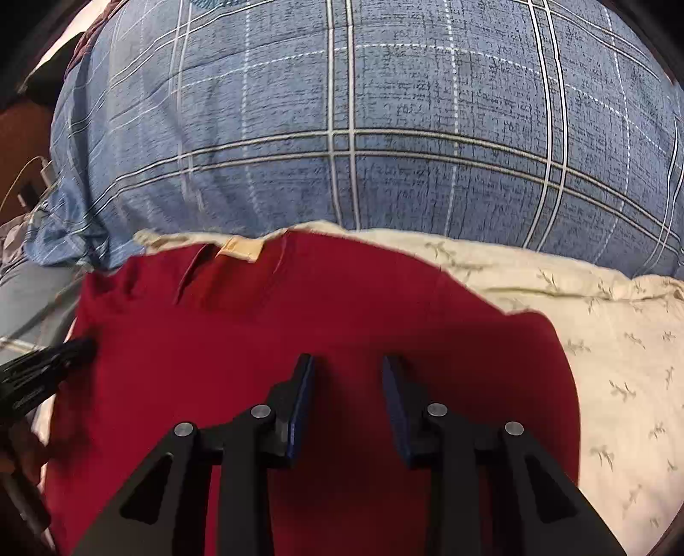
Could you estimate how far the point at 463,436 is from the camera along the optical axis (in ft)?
0.203

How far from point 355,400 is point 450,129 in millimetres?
166

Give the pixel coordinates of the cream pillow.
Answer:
[620, 342]

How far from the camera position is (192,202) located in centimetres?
20.8

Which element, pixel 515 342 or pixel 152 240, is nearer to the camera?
pixel 515 342

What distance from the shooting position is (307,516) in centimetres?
7.5

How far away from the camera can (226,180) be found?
0.617ft

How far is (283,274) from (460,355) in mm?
121

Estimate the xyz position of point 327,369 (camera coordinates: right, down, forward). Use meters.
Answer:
(-0.009, 0.036, 0.118)

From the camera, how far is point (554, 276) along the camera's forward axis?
15.5 centimetres

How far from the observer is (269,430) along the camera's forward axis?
0.071 m

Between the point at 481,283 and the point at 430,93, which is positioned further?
the point at 481,283

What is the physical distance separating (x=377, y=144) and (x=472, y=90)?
76 millimetres

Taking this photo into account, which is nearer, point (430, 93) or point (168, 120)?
point (430, 93)

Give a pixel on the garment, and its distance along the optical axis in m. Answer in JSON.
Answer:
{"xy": [299, 325], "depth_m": 0.142}

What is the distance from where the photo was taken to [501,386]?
0.096 metres

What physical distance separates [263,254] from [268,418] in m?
0.144

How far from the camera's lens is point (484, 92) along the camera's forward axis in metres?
0.112

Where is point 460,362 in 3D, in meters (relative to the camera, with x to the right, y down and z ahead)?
(0.052, 0.032, 0.109)
